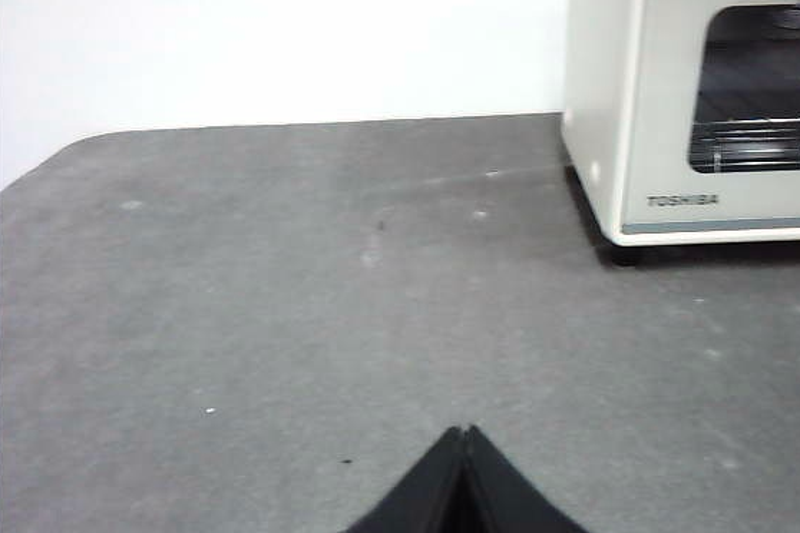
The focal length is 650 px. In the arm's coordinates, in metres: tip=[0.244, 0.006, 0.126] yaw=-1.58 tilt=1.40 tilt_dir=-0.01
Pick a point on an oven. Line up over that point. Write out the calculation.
Oven: at (667, 101)
Going straight down, the gripper lands: below the image
Gap right in the image ≈ 0.110 m
Gap up in the image ≈ 0.271 m
Image right, in the arm's axes = (cos(yaw), sin(yaw)) = (cos(-1.58), sin(-1.58)) = (-0.009, -1.000)
Image up, in the arm's axes = (-sin(yaw), cos(yaw)) = (1.000, -0.009)
Move = gap right * image right + gap up * image up = 0.110 * (-0.009, -1.000) + 0.271 * (1.000, -0.009) = (0.270, -0.112) m
Target = tip + move = (0.244, 0.006) + (0.270, -0.112) = (0.514, -0.106) m
Distance to move = sqrt(0.270^2 + (-0.112)^2) = 0.292 m
Already lined up (within 0.02 m)? 0.292 >= 0.02, so no
